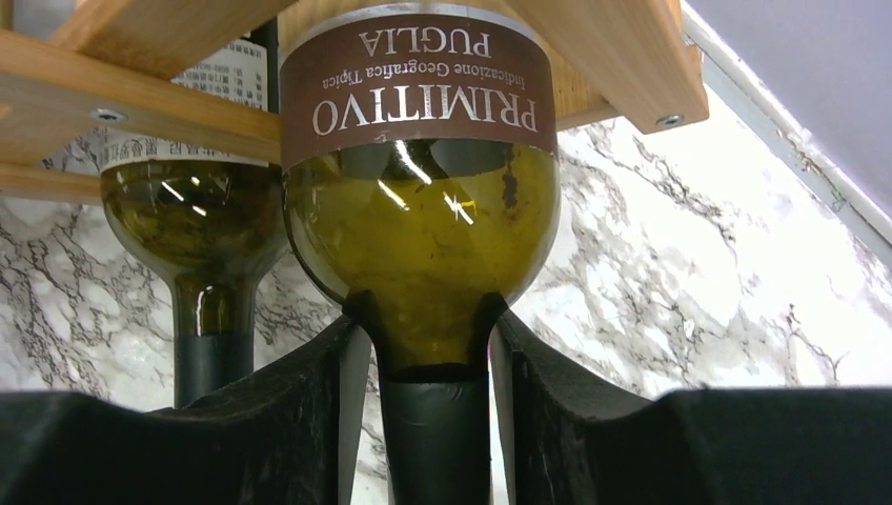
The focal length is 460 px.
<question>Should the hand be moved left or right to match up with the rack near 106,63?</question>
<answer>left</answer>
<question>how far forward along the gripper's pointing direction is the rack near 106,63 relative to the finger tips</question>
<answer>16 mm</answer>
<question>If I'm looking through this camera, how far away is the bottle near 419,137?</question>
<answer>102 mm</answer>
